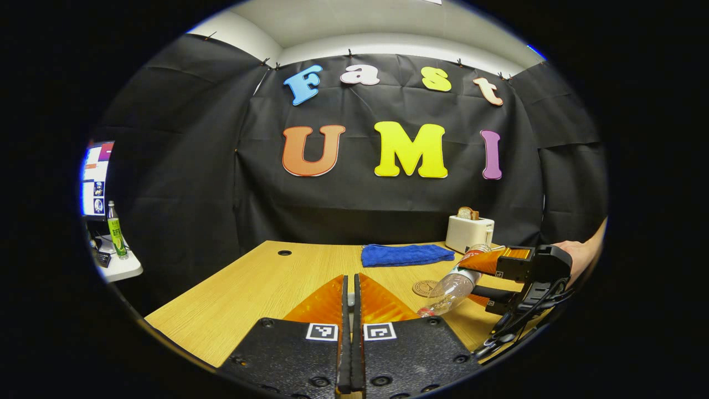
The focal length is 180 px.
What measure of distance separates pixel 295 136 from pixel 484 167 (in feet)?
3.036

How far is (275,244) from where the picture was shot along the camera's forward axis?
0.648 m

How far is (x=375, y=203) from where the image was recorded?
2.294 ft

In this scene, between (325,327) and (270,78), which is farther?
(270,78)

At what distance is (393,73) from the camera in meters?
0.700

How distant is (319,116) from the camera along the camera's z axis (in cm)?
74.7

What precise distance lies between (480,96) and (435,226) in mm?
907

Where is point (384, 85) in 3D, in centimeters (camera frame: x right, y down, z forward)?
(15.8, -68.5, 70.8)

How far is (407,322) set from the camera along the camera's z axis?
0.068m

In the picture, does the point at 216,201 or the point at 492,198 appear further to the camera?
the point at 492,198

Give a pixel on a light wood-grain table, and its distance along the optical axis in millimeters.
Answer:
(249,288), 305 millimeters

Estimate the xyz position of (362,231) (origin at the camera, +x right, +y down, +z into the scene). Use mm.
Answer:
(37, 142, 706)

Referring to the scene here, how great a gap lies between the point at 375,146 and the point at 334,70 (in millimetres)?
629

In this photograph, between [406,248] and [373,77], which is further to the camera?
[373,77]

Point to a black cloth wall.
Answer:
[183, 183]

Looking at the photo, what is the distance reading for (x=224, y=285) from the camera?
28.7 cm

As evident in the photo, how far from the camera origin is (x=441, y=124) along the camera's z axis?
682 millimetres

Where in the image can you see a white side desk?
(119,266)

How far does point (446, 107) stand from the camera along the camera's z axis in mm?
675

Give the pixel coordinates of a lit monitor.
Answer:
[94,180]

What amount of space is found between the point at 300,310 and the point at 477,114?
1.089m

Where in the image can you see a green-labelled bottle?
(115, 230)
